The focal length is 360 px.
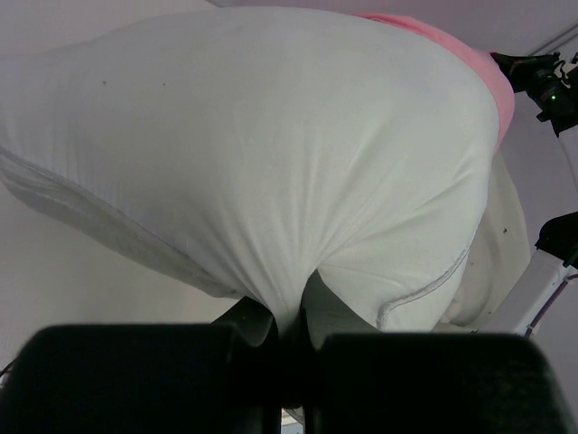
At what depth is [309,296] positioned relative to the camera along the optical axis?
0.099m

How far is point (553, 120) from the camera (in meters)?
0.683

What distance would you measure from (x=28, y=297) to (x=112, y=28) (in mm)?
450

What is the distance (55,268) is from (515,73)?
92.1 centimetres

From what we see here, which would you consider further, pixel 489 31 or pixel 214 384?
pixel 489 31

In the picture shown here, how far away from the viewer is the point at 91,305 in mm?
424

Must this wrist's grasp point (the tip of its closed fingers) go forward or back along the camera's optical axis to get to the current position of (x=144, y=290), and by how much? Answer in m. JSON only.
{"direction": "forward", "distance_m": 0.318}

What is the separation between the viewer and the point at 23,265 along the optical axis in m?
0.399

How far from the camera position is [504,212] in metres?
0.852

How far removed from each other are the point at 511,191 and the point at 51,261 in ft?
3.201

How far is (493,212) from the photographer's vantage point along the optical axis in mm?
824

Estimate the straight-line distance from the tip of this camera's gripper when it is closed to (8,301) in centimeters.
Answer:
39.0

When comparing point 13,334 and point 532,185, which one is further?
point 532,185

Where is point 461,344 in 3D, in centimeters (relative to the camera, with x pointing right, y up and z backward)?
(1.6, -1.2, -3.4)

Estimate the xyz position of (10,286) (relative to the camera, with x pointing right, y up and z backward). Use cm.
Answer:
(-31.2, -7.5, -38.5)

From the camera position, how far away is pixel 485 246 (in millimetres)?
768

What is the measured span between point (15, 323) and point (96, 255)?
0.353 ft

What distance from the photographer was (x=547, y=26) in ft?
2.920

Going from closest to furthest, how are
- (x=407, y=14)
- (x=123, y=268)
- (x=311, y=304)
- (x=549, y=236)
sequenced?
(x=311, y=304)
(x=123, y=268)
(x=549, y=236)
(x=407, y=14)

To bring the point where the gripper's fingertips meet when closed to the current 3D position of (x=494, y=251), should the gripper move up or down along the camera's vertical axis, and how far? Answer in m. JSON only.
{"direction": "down", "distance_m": 0.054}

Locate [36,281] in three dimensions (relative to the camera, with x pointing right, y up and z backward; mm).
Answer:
(-294, -72, -400)

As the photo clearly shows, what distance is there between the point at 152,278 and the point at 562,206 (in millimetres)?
930

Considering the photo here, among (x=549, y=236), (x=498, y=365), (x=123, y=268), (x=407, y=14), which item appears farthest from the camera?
(x=407, y=14)

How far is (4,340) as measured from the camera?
1.199 ft

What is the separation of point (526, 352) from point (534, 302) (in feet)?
2.346

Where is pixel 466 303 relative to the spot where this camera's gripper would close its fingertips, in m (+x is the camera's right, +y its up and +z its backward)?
(0.350, -0.153, -0.561)
